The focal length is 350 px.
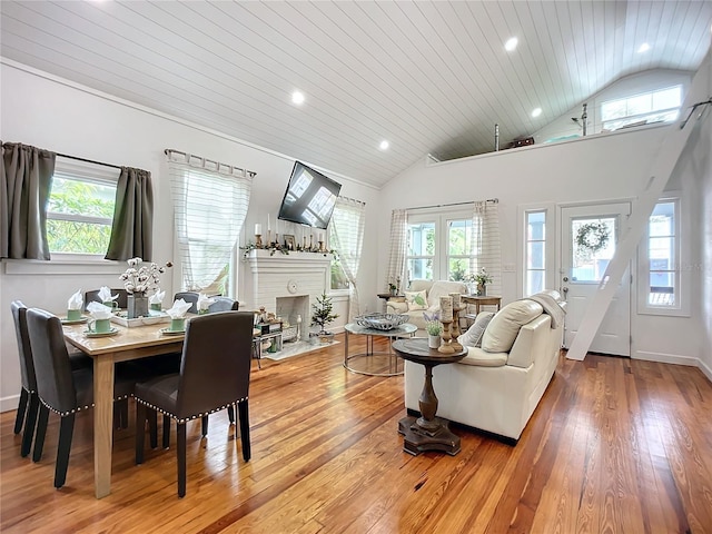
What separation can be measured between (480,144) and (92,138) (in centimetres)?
597

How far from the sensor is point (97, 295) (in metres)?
3.01

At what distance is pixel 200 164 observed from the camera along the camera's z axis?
3.99 meters

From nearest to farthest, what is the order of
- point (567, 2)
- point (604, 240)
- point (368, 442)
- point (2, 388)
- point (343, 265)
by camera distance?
point (368, 442) < point (2, 388) < point (567, 2) < point (604, 240) < point (343, 265)

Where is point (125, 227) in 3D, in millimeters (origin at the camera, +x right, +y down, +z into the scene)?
(-2204, -377, 3348)

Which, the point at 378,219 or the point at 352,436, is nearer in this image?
the point at 352,436

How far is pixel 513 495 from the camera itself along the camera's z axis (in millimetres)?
1841

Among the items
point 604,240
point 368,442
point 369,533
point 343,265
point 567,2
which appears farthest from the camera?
point 343,265

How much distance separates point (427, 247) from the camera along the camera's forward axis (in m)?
6.43

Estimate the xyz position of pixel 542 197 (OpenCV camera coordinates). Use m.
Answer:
(2.80, -1.05, 5.28)

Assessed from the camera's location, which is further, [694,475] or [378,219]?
[378,219]

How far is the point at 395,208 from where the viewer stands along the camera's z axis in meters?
6.73

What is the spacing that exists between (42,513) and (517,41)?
5878mm

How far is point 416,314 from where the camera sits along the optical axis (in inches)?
209

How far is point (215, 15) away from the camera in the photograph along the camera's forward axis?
2916 millimetres

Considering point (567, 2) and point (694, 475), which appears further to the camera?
point (567, 2)

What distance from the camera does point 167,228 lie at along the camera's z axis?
12.4ft

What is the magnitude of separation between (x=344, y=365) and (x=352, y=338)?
62.0 inches

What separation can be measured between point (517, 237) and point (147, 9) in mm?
5198

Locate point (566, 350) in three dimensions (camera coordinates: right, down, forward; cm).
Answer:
(301, 120, 501)

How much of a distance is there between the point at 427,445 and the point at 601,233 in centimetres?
427

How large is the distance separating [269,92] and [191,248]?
1.96 metres

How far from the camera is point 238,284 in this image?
451cm
